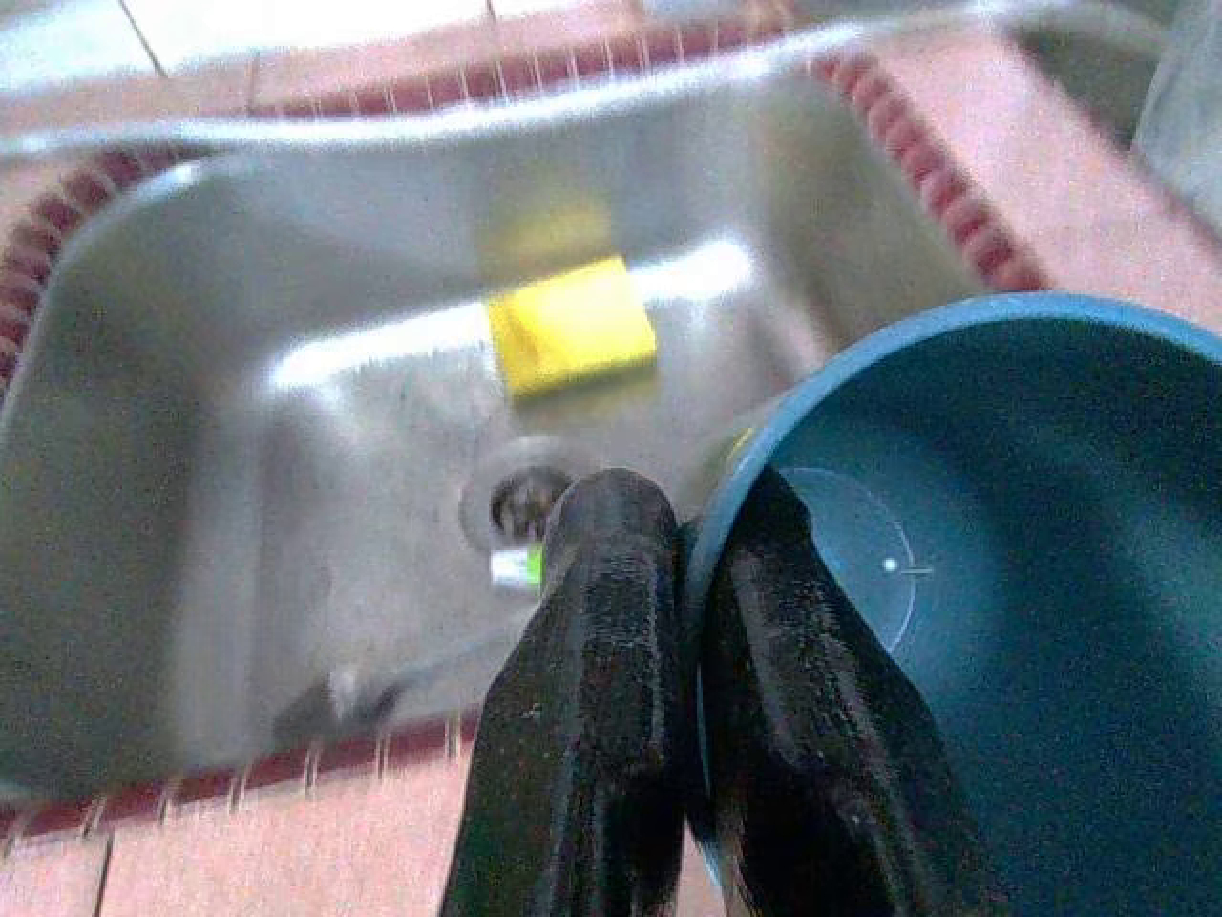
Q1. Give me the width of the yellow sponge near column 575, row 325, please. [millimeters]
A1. 91 millimetres.

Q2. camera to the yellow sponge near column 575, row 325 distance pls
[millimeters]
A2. 467 millimetres.

